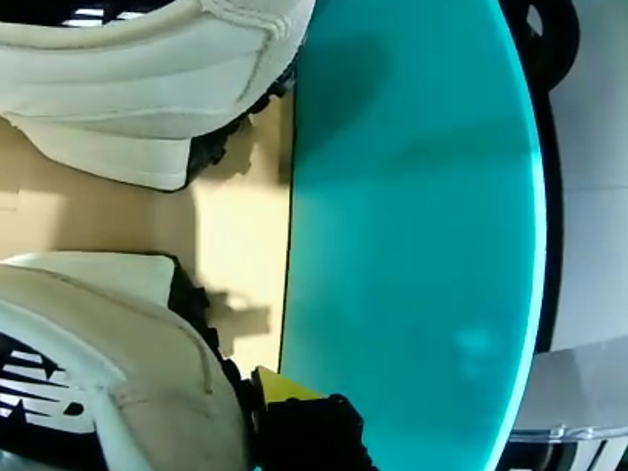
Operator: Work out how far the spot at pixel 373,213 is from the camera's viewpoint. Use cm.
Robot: About 12cm.
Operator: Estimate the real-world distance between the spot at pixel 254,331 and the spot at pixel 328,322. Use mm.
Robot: About 48mm.
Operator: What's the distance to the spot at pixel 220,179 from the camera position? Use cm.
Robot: About 16cm.
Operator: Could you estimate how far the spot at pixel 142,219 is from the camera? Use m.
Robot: About 0.14m.
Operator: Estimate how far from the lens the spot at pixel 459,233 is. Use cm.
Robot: About 9cm.
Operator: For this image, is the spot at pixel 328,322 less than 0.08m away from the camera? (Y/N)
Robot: N.
